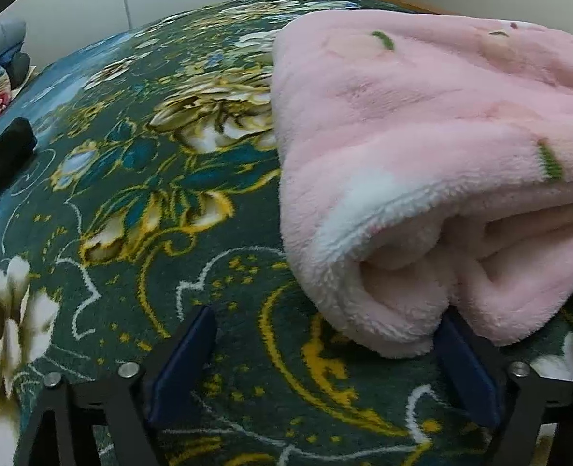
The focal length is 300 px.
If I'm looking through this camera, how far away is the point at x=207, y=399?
About 98mm.
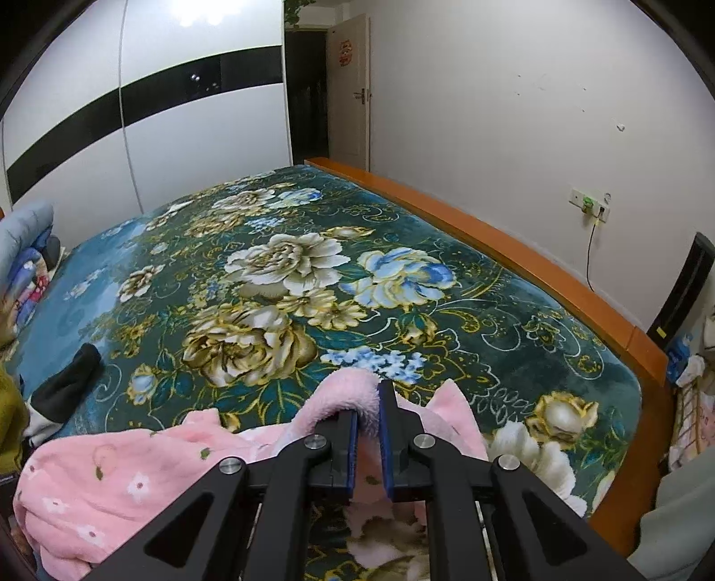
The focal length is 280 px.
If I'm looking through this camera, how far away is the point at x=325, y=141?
About 3250mm.
